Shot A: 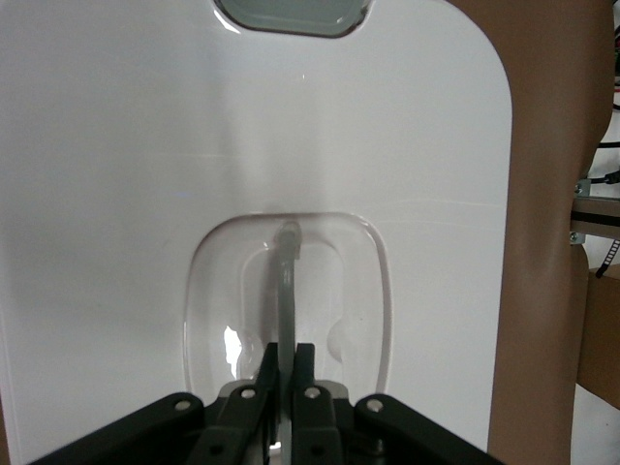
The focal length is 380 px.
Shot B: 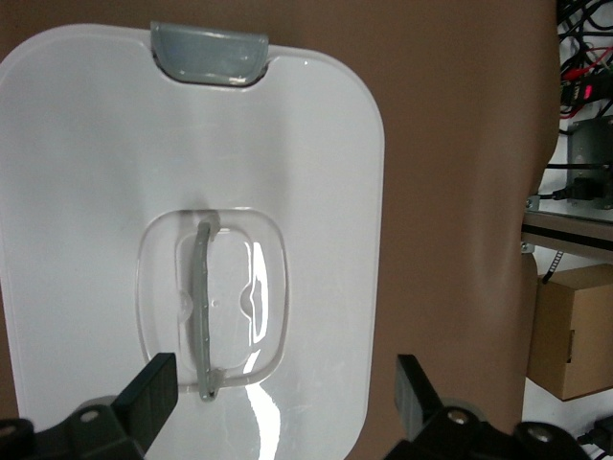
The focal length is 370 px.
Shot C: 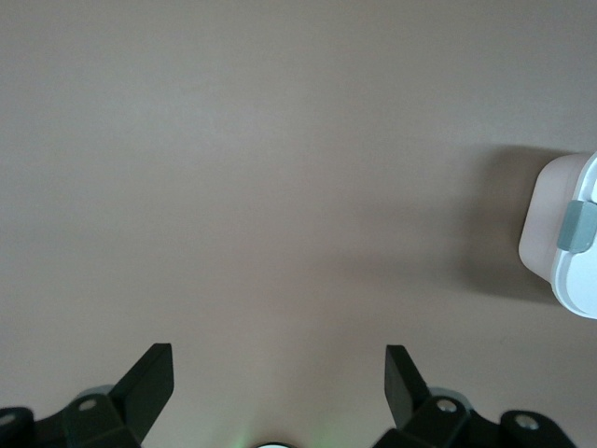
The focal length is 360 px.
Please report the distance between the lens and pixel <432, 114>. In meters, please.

0.578 meters.

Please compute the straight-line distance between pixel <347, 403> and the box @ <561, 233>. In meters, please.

0.465 meters.

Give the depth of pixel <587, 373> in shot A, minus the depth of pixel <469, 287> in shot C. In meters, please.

-0.128 meters.

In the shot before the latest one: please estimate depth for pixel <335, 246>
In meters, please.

0.264 meters.

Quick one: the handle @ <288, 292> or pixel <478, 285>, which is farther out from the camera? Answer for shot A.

Pixel <478, 285>.

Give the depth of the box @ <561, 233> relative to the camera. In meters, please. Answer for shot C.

0.463 meters.

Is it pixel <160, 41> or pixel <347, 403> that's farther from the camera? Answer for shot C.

Pixel <347, 403>.

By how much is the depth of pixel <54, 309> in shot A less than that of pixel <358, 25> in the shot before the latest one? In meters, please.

0.240 meters.

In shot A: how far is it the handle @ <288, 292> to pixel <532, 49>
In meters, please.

0.418 meters.

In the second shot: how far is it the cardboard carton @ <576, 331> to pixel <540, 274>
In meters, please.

0.086 meters.

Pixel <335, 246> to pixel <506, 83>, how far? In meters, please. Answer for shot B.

0.355 meters.

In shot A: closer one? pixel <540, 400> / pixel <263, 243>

Pixel <263, 243>.

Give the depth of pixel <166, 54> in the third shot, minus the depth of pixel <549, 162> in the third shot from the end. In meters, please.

0.145 meters.

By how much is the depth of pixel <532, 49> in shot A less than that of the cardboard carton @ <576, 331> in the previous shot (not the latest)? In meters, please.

0.103 meters.

